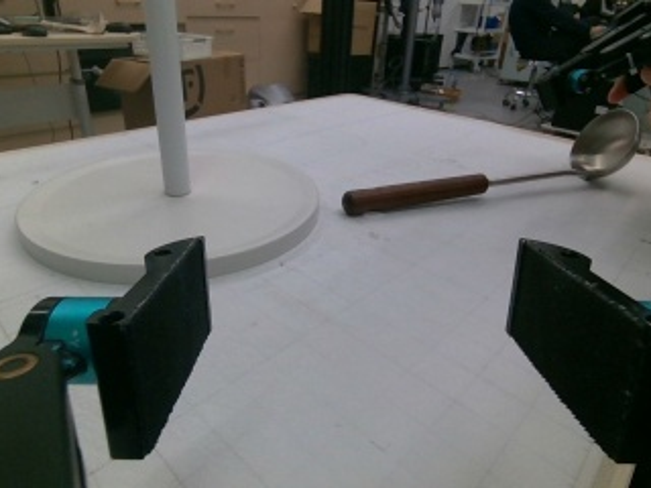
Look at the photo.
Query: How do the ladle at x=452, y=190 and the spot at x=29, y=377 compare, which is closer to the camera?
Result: The spot at x=29, y=377.
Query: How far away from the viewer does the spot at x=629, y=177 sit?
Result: 467 millimeters.
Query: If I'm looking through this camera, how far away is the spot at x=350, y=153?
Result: 491 millimeters.
